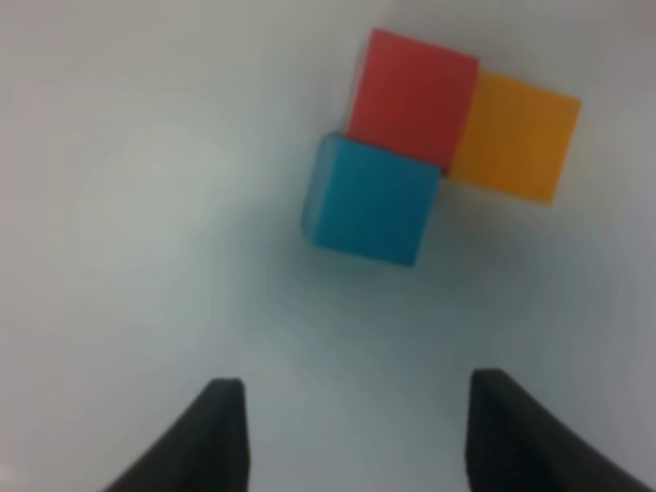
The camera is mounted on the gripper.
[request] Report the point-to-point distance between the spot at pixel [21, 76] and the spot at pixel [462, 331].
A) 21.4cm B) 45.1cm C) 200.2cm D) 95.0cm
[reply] A
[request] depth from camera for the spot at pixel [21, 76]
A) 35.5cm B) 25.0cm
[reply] B
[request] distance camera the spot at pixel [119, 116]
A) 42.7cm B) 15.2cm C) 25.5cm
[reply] C
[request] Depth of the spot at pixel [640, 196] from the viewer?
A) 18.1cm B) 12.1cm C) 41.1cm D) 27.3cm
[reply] D
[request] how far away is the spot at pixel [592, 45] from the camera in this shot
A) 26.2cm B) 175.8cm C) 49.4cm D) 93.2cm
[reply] A
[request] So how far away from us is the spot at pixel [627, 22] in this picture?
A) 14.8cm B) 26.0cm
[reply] B
